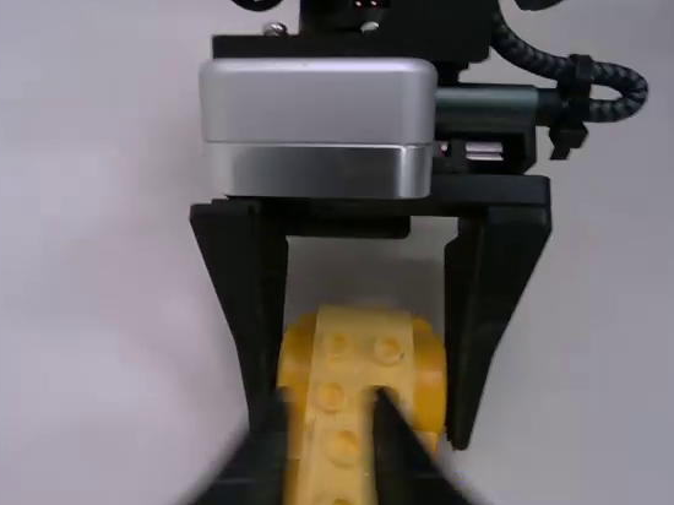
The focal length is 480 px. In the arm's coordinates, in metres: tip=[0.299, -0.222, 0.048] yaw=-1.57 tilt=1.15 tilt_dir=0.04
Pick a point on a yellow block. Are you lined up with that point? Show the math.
Yellow block: pixel (343, 352)
Spot straight below the gripper: (345, 474)
Gap right in the image ≈ 0.000 m
Gap up in the image ≈ 0.036 m
Image right, in the arm's axes = (cos(yaw), sin(yaw)) = (cos(-1.57), sin(-1.57)) = (0.001, -1.000)
Image up, in the arm's axes = (-sin(yaw), cos(yaw)) = (1.000, 0.001)
Move = gap right * image right + gap up * image up = 0.000 * (0.001, -1.000) + 0.036 * (1.000, 0.001) = (0.036, 0.000) m
Goal = tip + move = (0.299, -0.222) + (0.036, 0.000) = (0.335, -0.222) m
Distance to move = sqrt(0.036^2 + 0.000^2) = 0.036 m
Lined up (within 0.02 m)? 0.036 >= 0.02, so no
